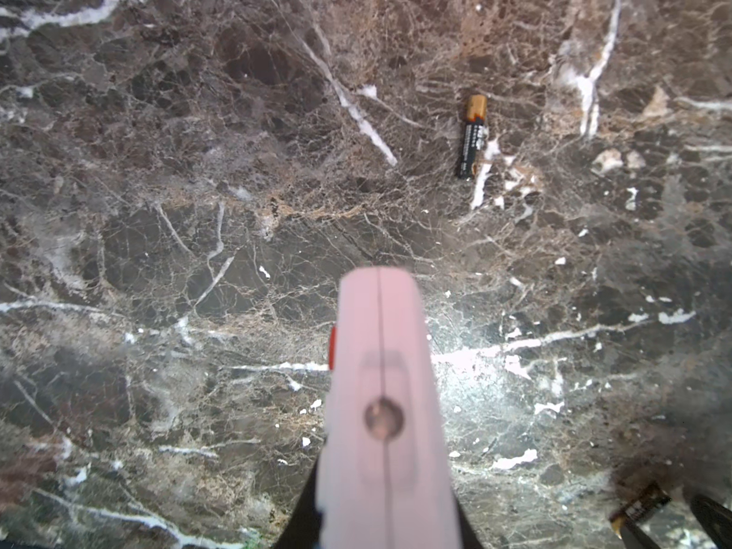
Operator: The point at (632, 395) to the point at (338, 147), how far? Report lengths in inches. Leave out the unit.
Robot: 9.6
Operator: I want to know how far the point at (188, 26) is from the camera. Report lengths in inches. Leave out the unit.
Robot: 7.2
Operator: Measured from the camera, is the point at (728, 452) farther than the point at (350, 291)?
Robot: Yes
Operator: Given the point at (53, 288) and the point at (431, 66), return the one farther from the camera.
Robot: point at (53, 288)
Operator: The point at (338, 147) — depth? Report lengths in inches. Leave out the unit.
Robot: 7.4
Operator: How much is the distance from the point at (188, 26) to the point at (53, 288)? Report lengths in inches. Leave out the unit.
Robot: 7.7
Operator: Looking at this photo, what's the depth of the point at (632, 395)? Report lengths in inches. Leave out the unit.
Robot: 7.9
